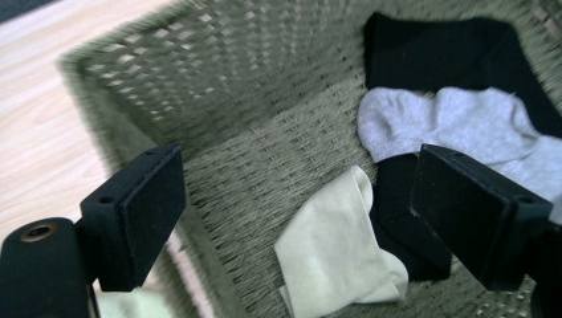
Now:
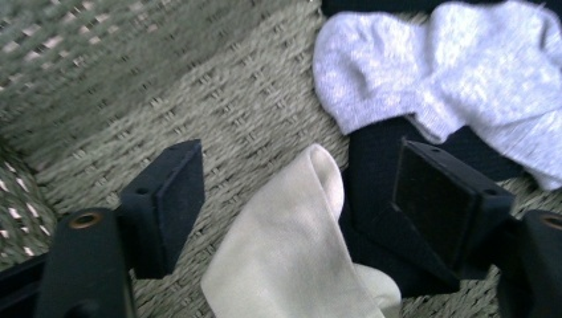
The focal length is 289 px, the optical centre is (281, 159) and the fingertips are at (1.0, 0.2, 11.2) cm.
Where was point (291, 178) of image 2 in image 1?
[340, 184]
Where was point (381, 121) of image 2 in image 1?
[399, 155]
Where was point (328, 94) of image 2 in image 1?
[366, 136]
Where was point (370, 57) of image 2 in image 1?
[394, 116]
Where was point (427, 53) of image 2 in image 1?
[432, 117]
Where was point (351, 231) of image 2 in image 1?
[376, 225]
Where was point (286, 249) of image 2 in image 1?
[332, 230]
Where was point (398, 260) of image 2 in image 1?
[407, 251]
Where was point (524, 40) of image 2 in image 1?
[496, 114]
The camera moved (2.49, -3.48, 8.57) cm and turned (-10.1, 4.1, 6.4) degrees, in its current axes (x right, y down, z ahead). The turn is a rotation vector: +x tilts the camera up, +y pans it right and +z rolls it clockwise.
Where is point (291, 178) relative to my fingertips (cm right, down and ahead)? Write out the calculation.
In image 1: (340, 184)
Lens distortion: small
Without the rotation = (340, 184) rotated by (10.1, -4.1, -6.4) degrees = (318, 127)
Parallax in y = 127 - 178 = -51 px
Pixels from centre = 127 - 159 = -32 px
Depth = (focal length * move down - pixels from centre * move ahead) / parallax = (289 * (-3.48) - (-32) * 8.57) / (-51) = (-1005.72 - (-274.24)) / (-51) = -731.48 / (-51) = 14.3 cm
Right of the camera = (x - centre x) * depth / focal length = (291 - 281) * 14.3 / 289 = 0.5 cm
Down from the camera = (y - centre y) * depth / focal length = (178 - 159) * 14.3 / 289 = 0.9 cm
From the fingertips = (right, down, depth) - fingertips = (0.5, 0.9, 14.3) - (1.0, 0.2, 11.2) = (-0.5, 0.7, 3.1) cm
Is that point where the fingertips would close? no
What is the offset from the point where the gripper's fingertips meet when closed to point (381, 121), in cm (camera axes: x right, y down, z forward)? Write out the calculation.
In image 1: (399, 155)
Lens distortion: small
Without the rotation = (399, 155) rotated by (10.1, -4.1, -6.4) degrees = (374, 92)
Parallax in y = 92 - 121 = -29 px
Pixels from centre = 92 - 159 = -67 px
Depth = (focal length * move down - pixels from centre * move ahead) / parallax = (289 * (-3.48) - (-67) * 8.57) / (-29) = (-1005.72 - (-574.19)) / (-29) = -431.53 / (-29) = 14.9 cm
Right of the camera = (x - centre x) * depth / focal length = (381 - 281) * 14.9 / 289 = 5.2 cm
Down from the camera = (y - centre y) * depth / focal length = (121 - 159) * 14.9 / 289 = -2.0 cm
From the fingertips = (right, down, depth) - fingertips = (5.2, -2.0, 14.9) - (1.0, 0.2, 11.2) = (4.2, -2.2, 3.7) cm
Is that point where the fingertips would close? no
